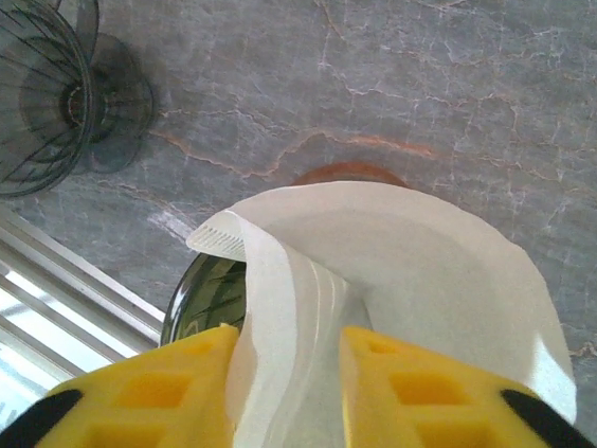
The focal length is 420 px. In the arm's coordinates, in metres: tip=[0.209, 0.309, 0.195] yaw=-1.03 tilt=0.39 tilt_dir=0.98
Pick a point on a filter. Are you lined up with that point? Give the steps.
Filter: at (391, 257)
Where the gripper would land: (290, 346)
Error right in the image: about 0.025 m
Error up in the image: about 0.011 m
Image right, in the arm's axes = (cos(yaw), sin(yaw)) = (cos(-1.03), sin(-1.03)) = (0.515, -0.857)
Image up, in the arm's axes = (-sin(yaw), cos(yaw)) = (0.857, 0.515)
Move = error right * image right + error up * image up = 0.025 * (0.515, -0.857) + 0.011 * (0.857, 0.515) = (0.022, -0.016) m
New position = tip + move = (0.209, 0.309) + (0.022, -0.016) = (0.231, 0.293) m
Length of the move = sqrt(0.022^2 + (-0.016)^2) = 0.027 m
Lined up (within 0.02 m)? 0.027 >= 0.02, so no
